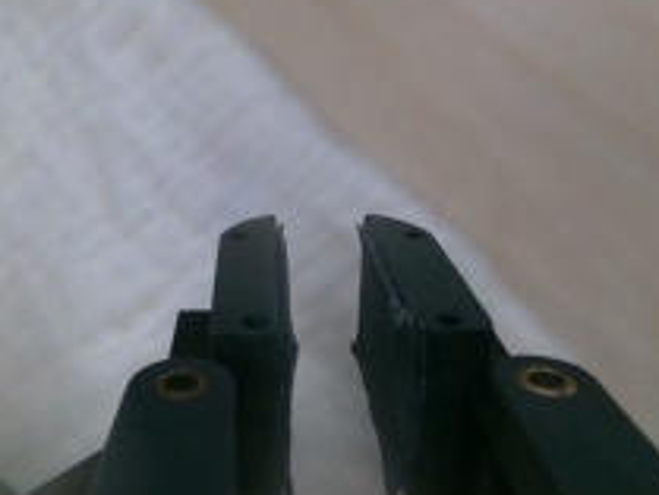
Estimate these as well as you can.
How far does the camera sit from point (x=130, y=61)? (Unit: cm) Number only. 18.1
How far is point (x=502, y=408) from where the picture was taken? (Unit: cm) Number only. 6.9
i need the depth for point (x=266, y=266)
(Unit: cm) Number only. 9.0
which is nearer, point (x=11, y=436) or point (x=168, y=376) point (x=168, y=376)
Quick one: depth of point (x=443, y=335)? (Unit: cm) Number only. 7.5
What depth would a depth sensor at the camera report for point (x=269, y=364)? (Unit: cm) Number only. 7.6
